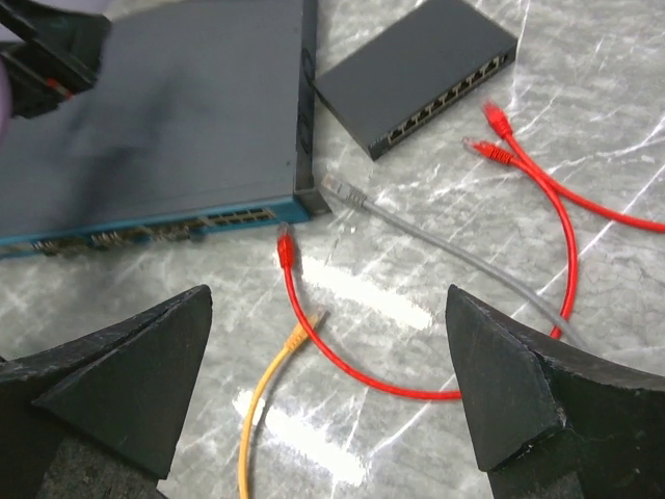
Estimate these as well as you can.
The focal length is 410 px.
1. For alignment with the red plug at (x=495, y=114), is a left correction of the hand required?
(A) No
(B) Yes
(A) No
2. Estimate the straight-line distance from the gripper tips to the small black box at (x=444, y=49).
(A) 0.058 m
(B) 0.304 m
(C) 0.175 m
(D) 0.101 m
(B) 0.304 m
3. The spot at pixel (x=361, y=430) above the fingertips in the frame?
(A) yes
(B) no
(B) no
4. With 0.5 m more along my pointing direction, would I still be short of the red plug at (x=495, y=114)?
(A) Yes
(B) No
(B) No
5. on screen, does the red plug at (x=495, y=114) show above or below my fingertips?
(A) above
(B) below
(A) above
